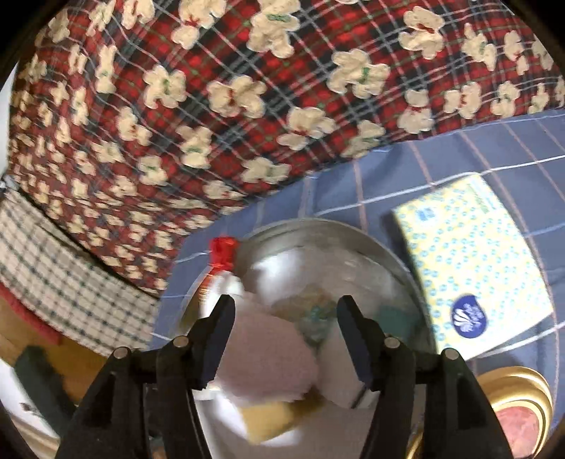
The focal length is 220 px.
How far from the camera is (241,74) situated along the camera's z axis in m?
0.189

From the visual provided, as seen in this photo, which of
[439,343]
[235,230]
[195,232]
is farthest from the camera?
[195,232]

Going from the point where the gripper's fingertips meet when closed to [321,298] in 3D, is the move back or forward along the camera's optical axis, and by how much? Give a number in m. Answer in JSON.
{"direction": "forward", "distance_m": 0.076}

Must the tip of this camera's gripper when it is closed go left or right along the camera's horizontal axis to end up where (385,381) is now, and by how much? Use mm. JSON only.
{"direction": "right", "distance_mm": 32}

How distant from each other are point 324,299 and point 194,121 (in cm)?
27.4

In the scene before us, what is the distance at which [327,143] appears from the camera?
276 millimetres

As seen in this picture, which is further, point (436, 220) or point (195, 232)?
point (195, 232)

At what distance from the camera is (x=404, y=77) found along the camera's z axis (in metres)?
0.174

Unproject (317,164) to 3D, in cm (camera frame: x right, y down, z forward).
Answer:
(4.9, -12.0, 31.3)

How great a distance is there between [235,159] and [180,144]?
8.9cm

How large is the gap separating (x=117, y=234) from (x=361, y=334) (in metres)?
0.759

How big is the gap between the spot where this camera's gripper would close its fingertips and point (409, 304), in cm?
10.0

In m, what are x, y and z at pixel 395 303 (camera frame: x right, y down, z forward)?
(0.091, 0.050, 0.159)

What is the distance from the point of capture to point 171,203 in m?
0.407

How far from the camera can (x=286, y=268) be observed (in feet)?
0.809

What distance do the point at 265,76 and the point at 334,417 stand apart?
0.344 meters

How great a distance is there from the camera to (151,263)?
2.225 feet

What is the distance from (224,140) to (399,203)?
0.242m

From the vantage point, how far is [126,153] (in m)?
0.277

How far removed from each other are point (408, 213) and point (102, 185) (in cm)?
54.1

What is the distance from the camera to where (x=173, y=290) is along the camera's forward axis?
0.422 m

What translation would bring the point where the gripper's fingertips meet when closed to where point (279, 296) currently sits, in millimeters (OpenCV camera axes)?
(-8, 22, 106)

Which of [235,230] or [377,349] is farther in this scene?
[235,230]

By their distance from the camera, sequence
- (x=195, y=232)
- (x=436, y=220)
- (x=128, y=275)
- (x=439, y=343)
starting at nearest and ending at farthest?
(x=439, y=343)
(x=436, y=220)
(x=195, y=232)
(x=128, y=275)

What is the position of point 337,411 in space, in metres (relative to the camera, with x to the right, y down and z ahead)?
(0.043, 0.137, 0.135)

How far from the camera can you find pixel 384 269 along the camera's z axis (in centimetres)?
17.6

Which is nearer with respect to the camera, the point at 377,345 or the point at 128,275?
the point at 377,345
